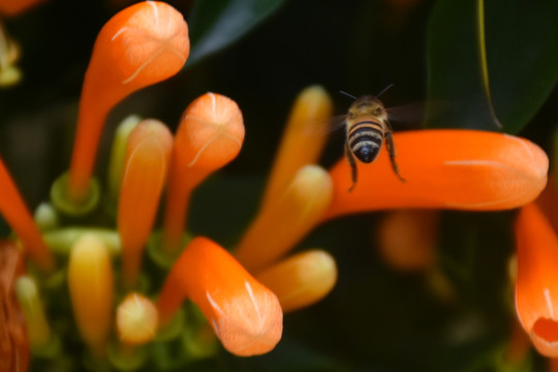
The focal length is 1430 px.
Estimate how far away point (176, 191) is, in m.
0.177
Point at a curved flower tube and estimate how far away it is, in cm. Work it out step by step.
Pixel: (444, 173)
Edges: (335, 185), (548, 162)
Size in the image = sqrt((548 - 335)^2 + (185 - 162)^2) = 214 px
Actual size ≈ 2.5 cm
Distance = focal length * actual size / size in the image = 1430 * 2.5 / 214 = 16.7 cm
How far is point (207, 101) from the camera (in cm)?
16.3
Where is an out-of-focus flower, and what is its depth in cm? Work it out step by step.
Pixel: (142, 191)
Edges: (125, 286), (152, 119)
Size in the image = sqrt((152 - 125)^2 + (286 - 119)^2) = 169 px
Actual size ≈ 2.0 cm
Distance = focal length * actual size / size in the image = 1430 * 2.0 / 169 = 16.9 cm
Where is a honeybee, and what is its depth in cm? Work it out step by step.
Pixel: (368, 133)
Edges: (353, 188), (367, 95)
Size in the image = sqrt((367 - 353)^2 + (188 - 95)^2) = 94 px
Actual size ≈ 1.2 cm
Distance = focal length * actual size / size in the image = 1430 * 1.2 / 94 = 18.3 cm
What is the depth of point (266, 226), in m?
0.178
